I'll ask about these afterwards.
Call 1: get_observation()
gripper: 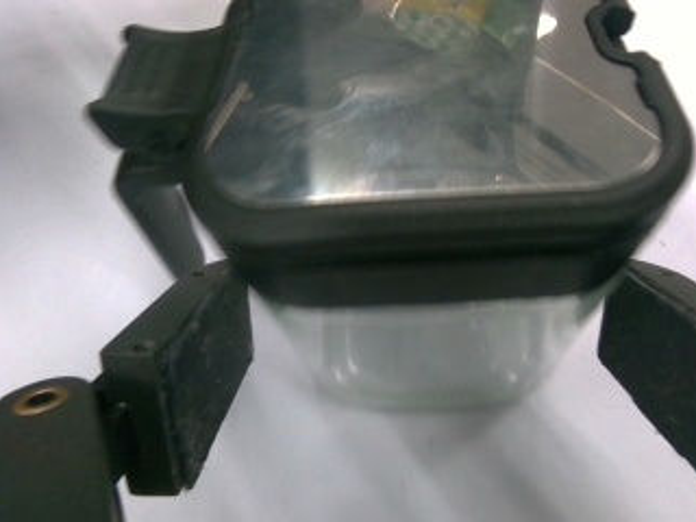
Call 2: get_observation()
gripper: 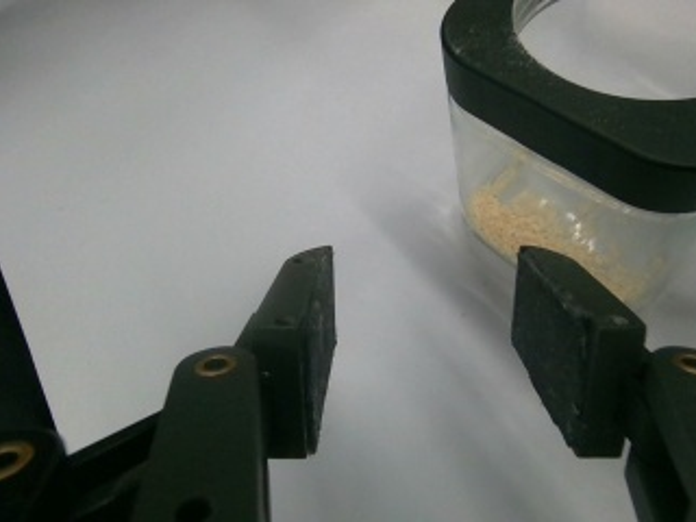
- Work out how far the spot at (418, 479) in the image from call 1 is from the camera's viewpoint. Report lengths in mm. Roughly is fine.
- 125mm
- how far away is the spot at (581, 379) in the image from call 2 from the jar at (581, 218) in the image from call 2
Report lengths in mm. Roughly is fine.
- 108mm
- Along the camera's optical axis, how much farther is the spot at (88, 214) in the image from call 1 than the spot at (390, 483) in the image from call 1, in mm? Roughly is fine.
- 69mm
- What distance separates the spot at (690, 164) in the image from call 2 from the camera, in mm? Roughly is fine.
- 75mm
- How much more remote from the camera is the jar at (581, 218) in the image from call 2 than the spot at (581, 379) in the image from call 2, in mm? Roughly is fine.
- 91mm
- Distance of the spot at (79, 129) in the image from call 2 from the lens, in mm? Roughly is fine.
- 267mm
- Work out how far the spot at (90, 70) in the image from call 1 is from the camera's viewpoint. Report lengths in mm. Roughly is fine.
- 245mm
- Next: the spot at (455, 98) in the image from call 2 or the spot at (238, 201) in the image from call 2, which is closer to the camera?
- the spot at (455, 98) in the image from call 2
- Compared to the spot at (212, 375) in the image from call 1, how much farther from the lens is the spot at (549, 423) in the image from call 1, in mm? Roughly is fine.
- 47mm
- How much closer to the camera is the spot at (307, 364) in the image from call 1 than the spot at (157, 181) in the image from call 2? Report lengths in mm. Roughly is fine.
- 84mm
